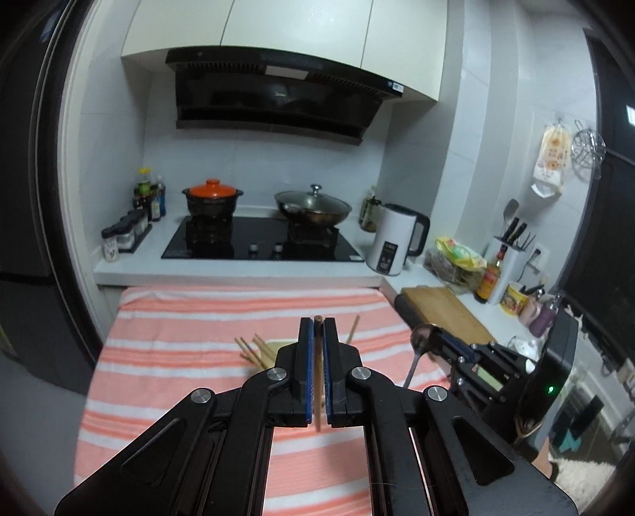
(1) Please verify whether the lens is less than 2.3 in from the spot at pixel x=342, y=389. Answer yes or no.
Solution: no
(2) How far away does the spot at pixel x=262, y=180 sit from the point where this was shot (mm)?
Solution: 1178
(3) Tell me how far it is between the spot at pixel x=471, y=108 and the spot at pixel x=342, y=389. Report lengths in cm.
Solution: 114.3
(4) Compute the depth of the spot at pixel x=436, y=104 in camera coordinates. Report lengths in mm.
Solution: 808
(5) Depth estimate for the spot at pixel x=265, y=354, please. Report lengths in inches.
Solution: 16.2
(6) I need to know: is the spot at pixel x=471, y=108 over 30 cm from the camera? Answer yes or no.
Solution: yes
